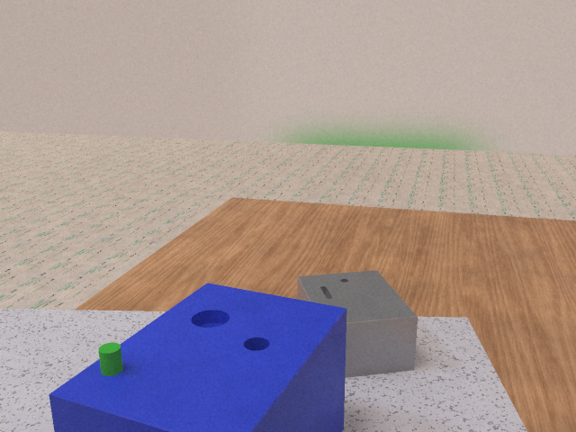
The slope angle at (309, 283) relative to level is 0 degrees.
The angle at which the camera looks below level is 17 degrees.
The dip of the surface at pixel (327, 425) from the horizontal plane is 90 degrees.
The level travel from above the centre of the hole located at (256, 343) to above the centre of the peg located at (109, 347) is 0.07 m.
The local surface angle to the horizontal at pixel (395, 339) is 90 degrees.
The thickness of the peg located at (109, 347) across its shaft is 0.01 m.
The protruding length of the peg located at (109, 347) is 0.01 m.
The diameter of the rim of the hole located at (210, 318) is 0.02 m.
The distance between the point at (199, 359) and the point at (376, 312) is 0.16 m.
